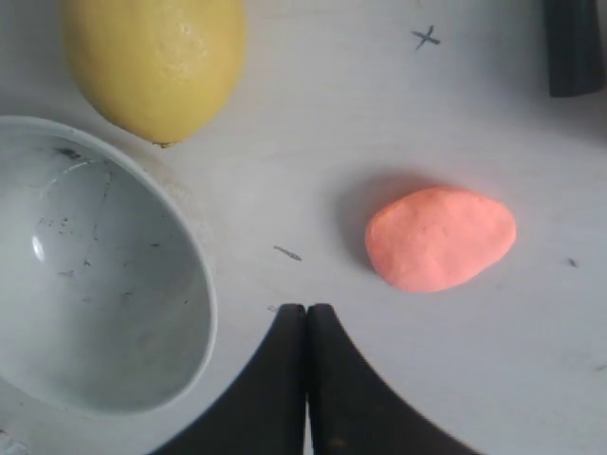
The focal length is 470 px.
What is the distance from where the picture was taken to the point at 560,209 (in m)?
0.181

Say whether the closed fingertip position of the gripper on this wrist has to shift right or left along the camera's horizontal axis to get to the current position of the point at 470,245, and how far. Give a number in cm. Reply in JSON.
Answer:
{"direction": "right", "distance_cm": 6.3}

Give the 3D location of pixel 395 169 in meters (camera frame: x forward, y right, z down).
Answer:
(0.189, 0.038, -0.016)

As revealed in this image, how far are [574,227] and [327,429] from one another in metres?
0.157

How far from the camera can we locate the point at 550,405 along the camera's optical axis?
0.704 ft

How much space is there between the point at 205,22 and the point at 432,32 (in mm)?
81

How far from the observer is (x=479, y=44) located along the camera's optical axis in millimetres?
166

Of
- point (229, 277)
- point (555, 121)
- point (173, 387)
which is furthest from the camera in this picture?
point (229, 277)

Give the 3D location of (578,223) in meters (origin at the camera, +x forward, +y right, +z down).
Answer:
(0.182, 0.106, 0.005)

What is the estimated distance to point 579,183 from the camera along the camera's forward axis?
0.578ft

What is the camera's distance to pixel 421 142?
0.183 meters

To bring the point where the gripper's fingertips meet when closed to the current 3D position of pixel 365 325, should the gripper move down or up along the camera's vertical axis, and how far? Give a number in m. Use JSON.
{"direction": "down", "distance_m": 0.021}

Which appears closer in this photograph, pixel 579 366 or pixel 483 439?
pixel 579 366

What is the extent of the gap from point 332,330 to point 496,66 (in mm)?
121

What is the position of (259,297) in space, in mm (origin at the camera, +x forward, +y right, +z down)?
(228, -21, 43)

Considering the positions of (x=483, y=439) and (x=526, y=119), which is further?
(x=483, y=439)

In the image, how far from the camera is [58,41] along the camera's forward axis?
202mm

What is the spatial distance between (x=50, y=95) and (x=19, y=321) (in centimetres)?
10.8

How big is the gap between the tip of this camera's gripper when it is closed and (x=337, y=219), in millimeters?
90

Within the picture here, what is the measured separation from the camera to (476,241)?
178 mm

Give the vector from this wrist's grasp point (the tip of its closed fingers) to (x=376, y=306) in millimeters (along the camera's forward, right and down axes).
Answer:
(96, 33, 11)

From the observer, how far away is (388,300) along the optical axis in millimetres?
213

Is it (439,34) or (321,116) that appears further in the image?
(321,116)

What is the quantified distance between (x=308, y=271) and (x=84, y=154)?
0.112 m

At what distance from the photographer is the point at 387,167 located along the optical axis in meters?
0.190

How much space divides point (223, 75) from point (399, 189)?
84 millimetres

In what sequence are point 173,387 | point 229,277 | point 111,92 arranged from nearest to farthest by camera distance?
point 111,92 → point 173,387 → point 229,277
